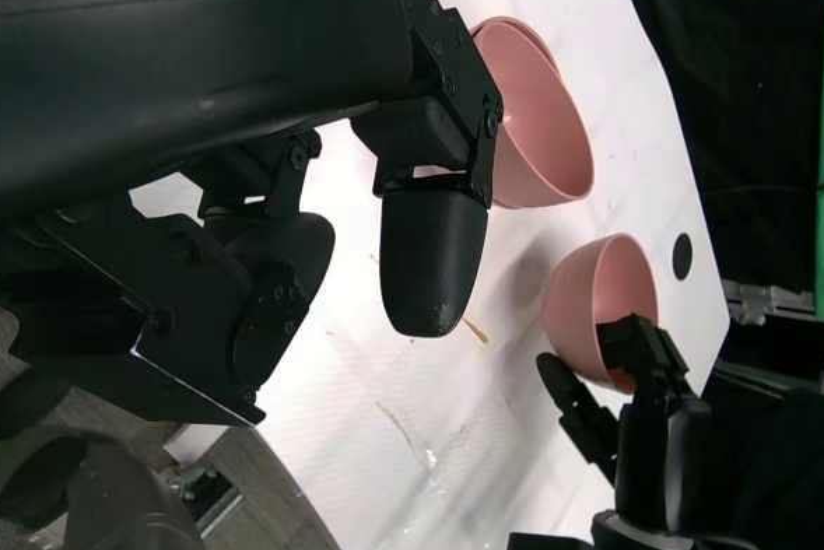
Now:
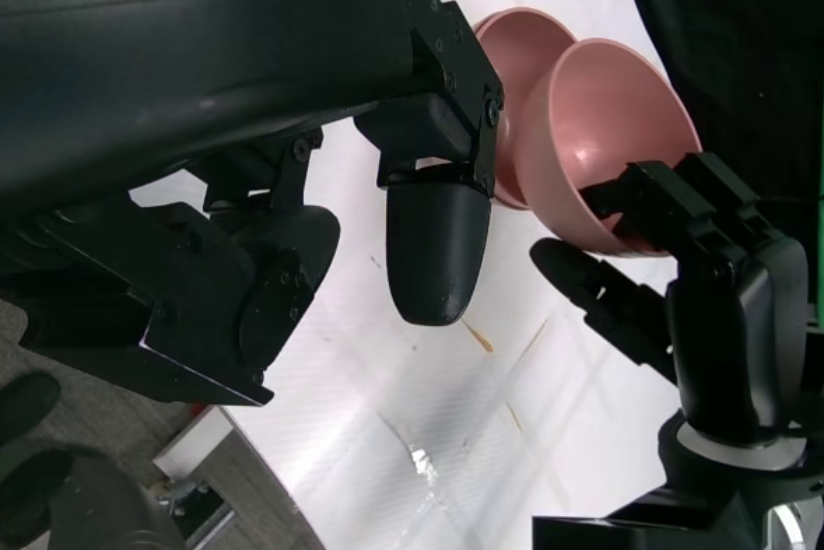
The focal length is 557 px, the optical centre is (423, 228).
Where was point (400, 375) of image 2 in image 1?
[399, 367]
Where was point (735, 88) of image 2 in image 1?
[734, 79]
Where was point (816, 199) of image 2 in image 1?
[814, 189]
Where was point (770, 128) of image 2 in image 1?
[769, 118]
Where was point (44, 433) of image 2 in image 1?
[57, 419]
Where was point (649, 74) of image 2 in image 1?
moved
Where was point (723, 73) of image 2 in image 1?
[723, 64]
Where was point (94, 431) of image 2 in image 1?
[105, 418]
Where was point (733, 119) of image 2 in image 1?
[733, 110]
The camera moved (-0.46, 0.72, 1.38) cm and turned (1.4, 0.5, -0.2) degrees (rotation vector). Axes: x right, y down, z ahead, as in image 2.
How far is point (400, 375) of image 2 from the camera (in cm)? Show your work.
In image 1: (399, 367)
Lens distortion: small
Corrected for the turn = (399, 367) rotated by (-1.4, -0.5, 0.2) degrees = (393, 382)
Disparity in x = 393 − 400 = -7 px, too small to triangulate
Depth by eye ≈ 34.8 cm
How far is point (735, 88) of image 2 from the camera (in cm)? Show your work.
In image 1: (734, 79)
Lens distortion: small
Corrected for the turn = (734, 79) rotated by (-1.4, -0.5, 0.2) degrees = (726, 95)
Disparity in x = 726 − 735 = -9 px, too small to triangulate
Depth by eye ≈ 86.5 cm
